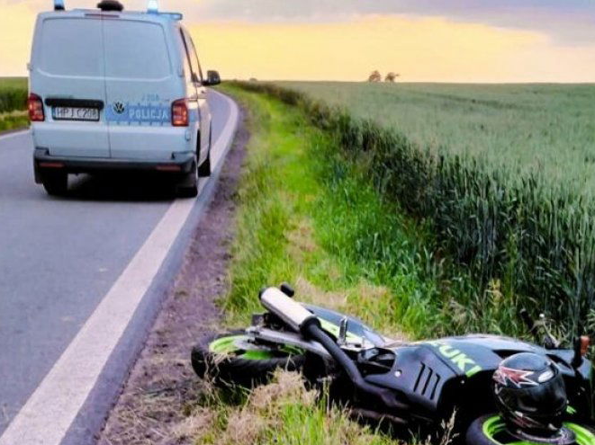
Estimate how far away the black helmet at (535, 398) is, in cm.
309.6
